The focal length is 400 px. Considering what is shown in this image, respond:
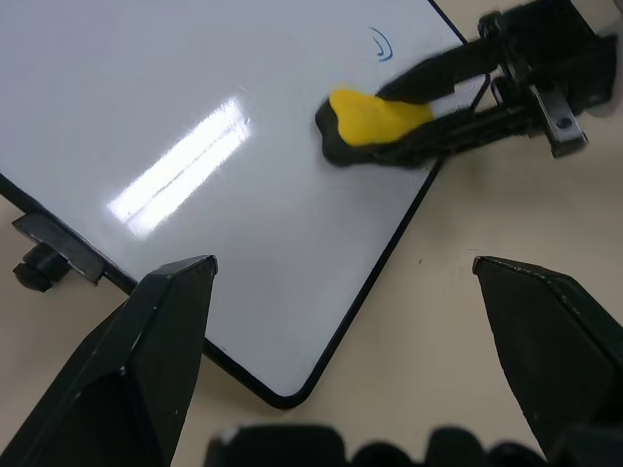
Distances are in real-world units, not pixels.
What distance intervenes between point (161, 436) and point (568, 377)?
7.1 centimetres

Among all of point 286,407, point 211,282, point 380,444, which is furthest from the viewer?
point 286,407

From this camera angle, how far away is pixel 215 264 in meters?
0.108

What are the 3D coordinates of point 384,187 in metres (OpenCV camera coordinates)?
(0.038, -0.024, 0.205)

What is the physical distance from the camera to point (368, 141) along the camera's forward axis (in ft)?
0.627

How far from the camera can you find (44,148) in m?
0.126

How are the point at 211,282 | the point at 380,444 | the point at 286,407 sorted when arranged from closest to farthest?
1. the point at 380,444
2. the point at 211,282
3. the point at 286,407

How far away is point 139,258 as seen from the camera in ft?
0.434

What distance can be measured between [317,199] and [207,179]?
0.170 feet

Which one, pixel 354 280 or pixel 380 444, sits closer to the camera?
pixel 380 444

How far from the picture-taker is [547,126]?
166 millimetres

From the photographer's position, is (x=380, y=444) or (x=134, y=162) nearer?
(x=380, y=444)

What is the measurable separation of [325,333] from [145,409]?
109 mm

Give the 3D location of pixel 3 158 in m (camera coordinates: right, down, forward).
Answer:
(-0.096, -0.023, 0.120)

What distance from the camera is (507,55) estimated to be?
0.181 m

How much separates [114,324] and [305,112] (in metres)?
0.149

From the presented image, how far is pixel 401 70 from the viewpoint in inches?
9.28

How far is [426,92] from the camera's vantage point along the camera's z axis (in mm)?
205

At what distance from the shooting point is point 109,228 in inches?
5.11

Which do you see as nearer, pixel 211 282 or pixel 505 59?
pixel 211 282

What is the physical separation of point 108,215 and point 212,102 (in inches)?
2.55

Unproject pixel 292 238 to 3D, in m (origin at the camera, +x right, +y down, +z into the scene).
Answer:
(-0.008, 0.002, 0.169)
